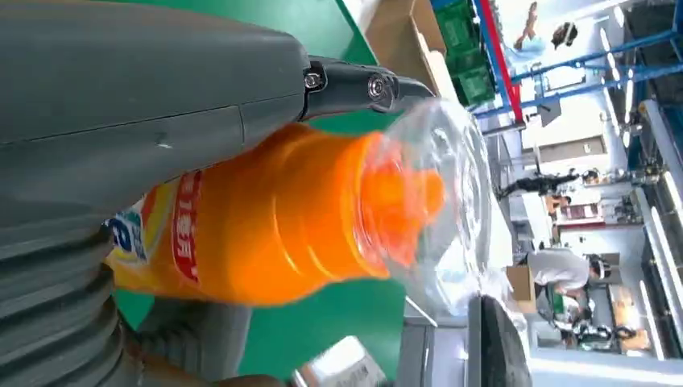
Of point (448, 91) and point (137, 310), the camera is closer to point (137, 310).
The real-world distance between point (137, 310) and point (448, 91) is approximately 60 centimetres.
